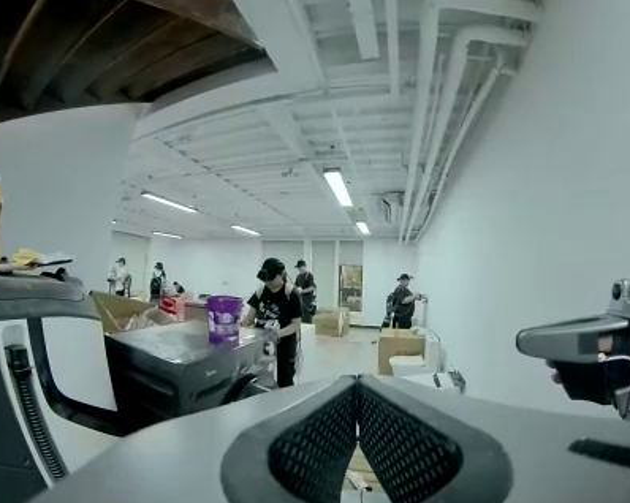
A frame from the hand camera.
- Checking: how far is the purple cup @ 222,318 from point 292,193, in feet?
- 11.6 feet
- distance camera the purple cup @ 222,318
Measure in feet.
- 3.3 feet
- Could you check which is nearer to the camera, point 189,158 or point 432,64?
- Point 432,64
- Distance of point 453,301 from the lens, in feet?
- 7.6 feet
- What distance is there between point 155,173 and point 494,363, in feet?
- 15.4 feet
